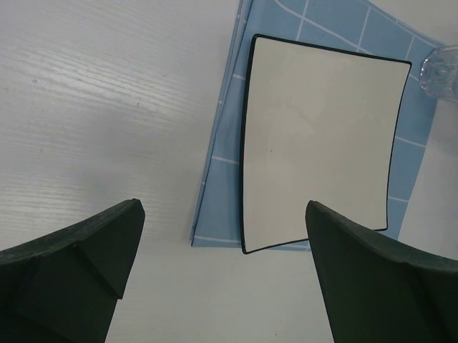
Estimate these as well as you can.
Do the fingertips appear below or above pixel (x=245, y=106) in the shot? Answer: below
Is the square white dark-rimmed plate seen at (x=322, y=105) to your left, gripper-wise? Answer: no
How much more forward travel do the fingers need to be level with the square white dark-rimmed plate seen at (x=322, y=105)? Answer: 17.7 centimeters
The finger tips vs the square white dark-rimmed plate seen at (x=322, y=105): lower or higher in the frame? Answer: lower
